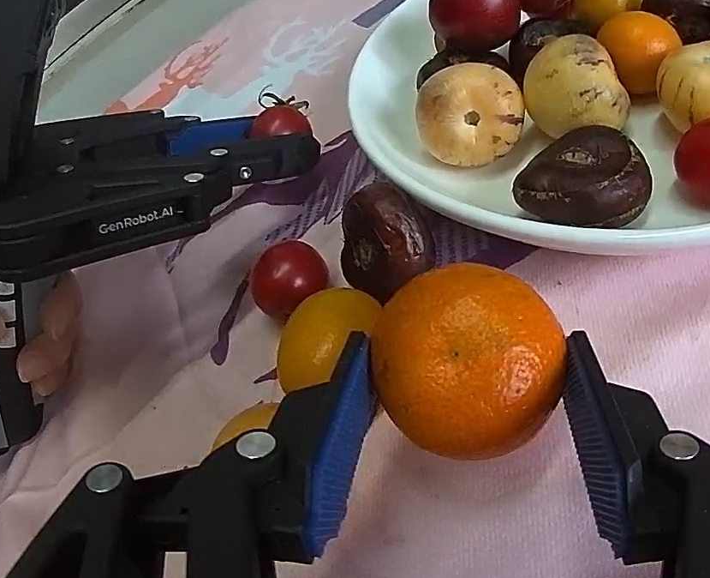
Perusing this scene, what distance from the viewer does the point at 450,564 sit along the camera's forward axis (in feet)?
0.415

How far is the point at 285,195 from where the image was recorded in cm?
26.0

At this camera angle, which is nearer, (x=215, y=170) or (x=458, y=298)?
(x=458, y=298)

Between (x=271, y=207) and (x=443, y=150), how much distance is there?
4.02 inches

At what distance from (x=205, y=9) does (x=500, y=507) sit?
1398mm

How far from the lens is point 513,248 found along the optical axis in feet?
0.594

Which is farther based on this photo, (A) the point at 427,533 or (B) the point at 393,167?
(B) the point at 393,167

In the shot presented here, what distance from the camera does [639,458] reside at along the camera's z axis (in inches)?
2.86

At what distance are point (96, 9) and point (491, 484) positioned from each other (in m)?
1.421

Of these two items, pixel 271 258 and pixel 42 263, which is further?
pixel 271 258

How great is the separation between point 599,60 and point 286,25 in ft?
1.027

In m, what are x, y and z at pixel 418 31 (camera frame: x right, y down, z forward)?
(0.030, -0.138, 0.260)

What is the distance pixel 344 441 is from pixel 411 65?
212 mm

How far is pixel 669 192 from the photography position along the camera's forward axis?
0.505ft

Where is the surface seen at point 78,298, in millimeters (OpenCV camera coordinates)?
(-126, 9, 216)

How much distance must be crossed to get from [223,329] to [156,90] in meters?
0.306

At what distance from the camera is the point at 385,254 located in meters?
0.164

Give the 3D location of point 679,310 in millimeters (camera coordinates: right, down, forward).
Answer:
(96, 9, 138)

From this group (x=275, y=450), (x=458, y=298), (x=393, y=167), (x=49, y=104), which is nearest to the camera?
(x=275, y=450)

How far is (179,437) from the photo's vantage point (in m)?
0.194

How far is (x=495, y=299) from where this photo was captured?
11.4cm

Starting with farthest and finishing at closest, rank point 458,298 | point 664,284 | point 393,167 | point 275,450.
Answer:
point 393,167, point 664,284, point 458,298, point 275,450

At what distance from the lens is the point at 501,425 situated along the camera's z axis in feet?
0.355
